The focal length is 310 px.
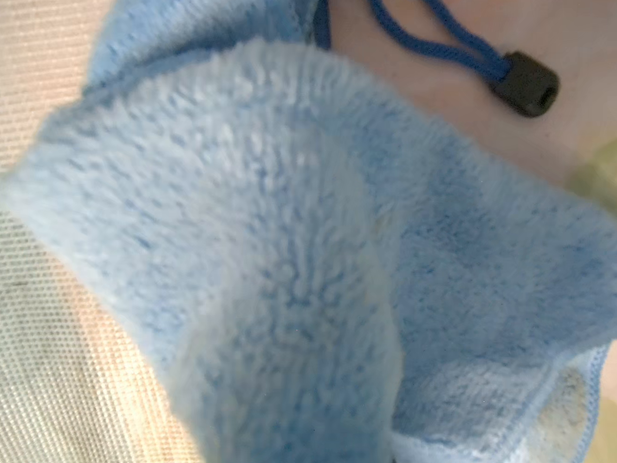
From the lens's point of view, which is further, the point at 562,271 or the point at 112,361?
the point at 112,361

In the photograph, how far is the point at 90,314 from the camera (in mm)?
132

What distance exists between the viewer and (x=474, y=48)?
0.092 metres

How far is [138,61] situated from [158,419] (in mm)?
136

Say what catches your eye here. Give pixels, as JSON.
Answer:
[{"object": "small blue zip cord", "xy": [449, 43]}]

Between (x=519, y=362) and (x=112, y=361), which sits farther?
(x=112, y=361)

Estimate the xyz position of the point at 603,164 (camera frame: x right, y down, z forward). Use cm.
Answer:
(9.5, -2.0, 9.1)

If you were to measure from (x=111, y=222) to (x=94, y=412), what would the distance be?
12.2 cm

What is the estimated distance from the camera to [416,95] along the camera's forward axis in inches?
3.92

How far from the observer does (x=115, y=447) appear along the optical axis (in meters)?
0.153

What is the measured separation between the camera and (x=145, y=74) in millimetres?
65

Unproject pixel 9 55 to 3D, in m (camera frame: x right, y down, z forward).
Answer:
(-0.103, -0.057, 0.119)

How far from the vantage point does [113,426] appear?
0.149m

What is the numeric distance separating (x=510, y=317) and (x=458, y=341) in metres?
0.017

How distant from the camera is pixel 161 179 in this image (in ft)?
0.212

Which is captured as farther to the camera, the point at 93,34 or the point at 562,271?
the point at 93,34

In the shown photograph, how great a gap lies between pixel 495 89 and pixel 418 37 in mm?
29

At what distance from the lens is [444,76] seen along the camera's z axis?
96 millimetres
